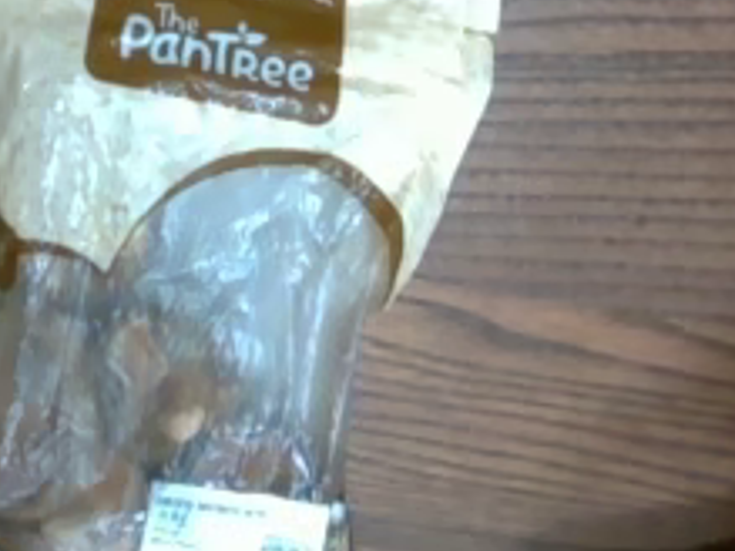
how much farther is the point at (706, 505) compared to the point at (192, 414)
a) 0.044 m b) 0.078 m c) 0.025 m d) 0.014 m

b

how much farther is the point at (669, 330) compared to the point at (219, 545)
a) 0.097 m b) 0.066 m

b

Let me know the depth of the point at (78, 220).
a) 0.426 m b) 0.283 m c) 0.643 m d) 0.969 m

b

If you stretched a string from the point at (182, 1) straight to the point at (706, 505), how long would it be?
a) 0.104 m b) 0.228 m c) 1.086 m d) 0.497 m

b

Find the distance between the point at (152, 31) and the camera.
a) 0.155 m b) 0.287 m

b

Now find how far the point at (219, 545) is from the point at (192, 414).
a) 0.068 m b) 0.019 m c) 0.036 m d) 0.129 m

c

